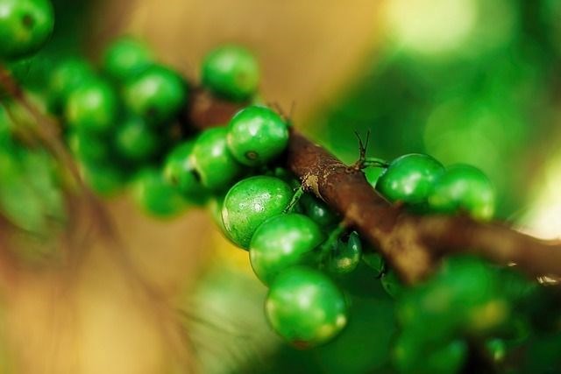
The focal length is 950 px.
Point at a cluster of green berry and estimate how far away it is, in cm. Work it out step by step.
Location: (436, 187)
Endpoints: (371, 179), (494, 198)
Apparent span = sqrt((494 - 371)^2 + (198 - 179)^2) = 124 px
Physical span ≈ 2.2 cm
Distance from the camera = focal length * physical span / apparent span = 950 * 2.2 / 124 = 16.9 cm
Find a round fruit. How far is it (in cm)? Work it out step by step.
Location: (305, 307)
Endpoints: (274, 281), (337, 334)
Apparent span = sqrt((337 - 274)^2 + (334 - 281)^2) = 82 px
Physical span ≈ 1.3 cm
Distance from the camera = focal length * physical span / apparent span = 950 * 1.3 / 82 = 15.1 cm
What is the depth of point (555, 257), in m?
0.136
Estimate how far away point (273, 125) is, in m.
0.180
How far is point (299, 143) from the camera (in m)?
0.185
